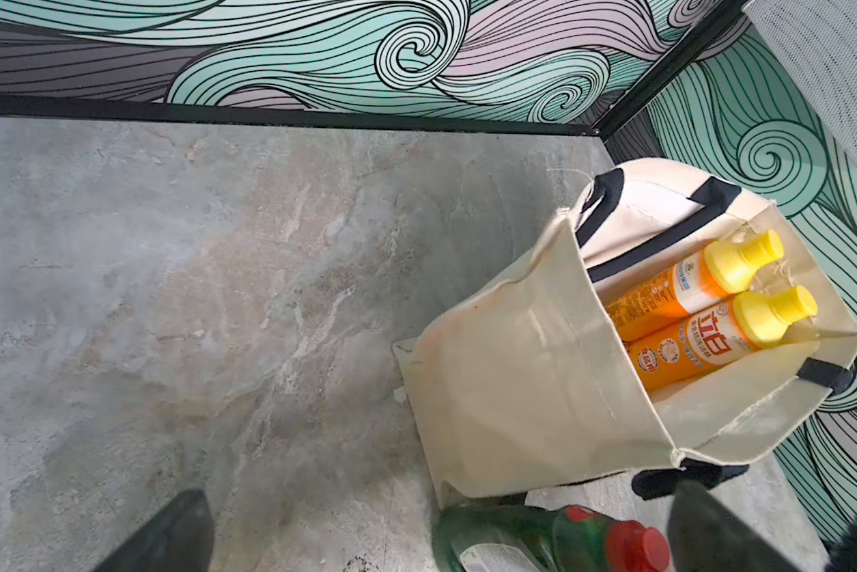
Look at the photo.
Determine the axial distance between the fingertips and the canvas bag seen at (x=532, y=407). Report lengths in inches. Reply in plain English. Answer: Approx. 6.7 inches.
What side-to-side motion aligns the claw with the canvas bag (inches)? Reply in plain English. Answer: From here, 2.5 inches right.
